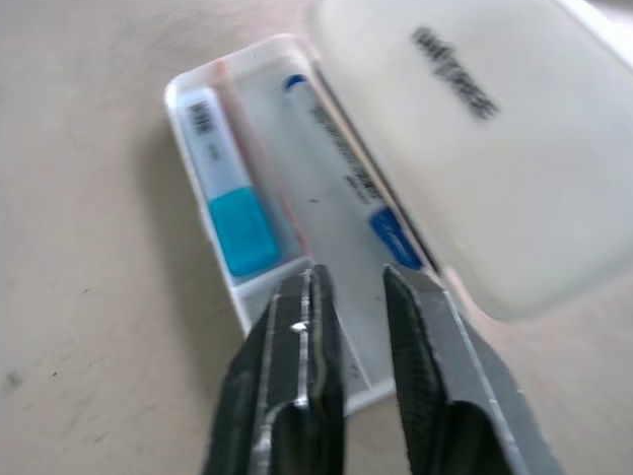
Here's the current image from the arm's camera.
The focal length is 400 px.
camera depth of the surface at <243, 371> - 0.06 meters
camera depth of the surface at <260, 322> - 0.07 meters
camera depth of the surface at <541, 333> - 0.16 meters
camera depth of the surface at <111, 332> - 0.19 meters
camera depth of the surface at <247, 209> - 0.19 meters
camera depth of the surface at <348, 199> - 0.20 meters
